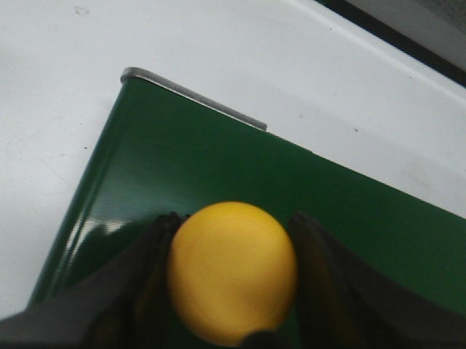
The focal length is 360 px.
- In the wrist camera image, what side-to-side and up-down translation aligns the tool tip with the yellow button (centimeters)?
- Left by 0.0 centimeters, up by 0.8 centimeters
